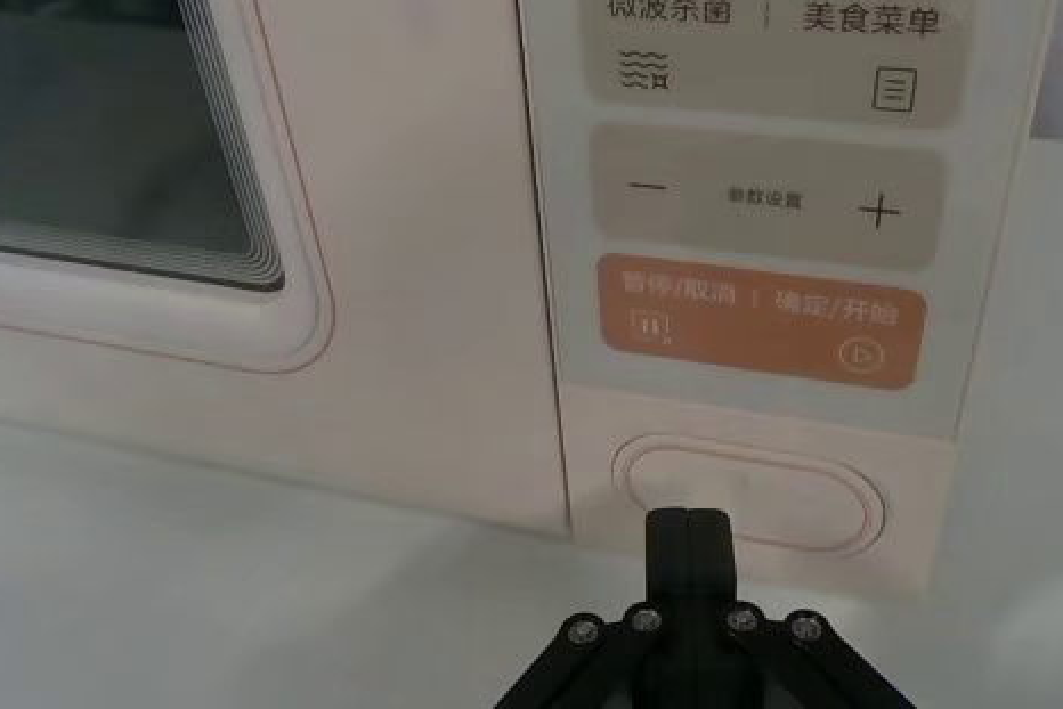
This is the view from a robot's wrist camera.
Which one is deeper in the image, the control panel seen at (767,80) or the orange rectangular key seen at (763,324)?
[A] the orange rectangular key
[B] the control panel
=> [A] the orange rectangular key
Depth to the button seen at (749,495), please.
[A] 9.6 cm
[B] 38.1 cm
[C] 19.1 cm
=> [C] 19.1 cm
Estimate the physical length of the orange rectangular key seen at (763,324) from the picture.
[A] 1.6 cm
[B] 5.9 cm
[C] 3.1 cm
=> [B] 5.9 cm
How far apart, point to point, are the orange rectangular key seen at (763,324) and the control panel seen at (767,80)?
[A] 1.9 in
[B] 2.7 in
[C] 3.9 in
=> [A] 1.9 in
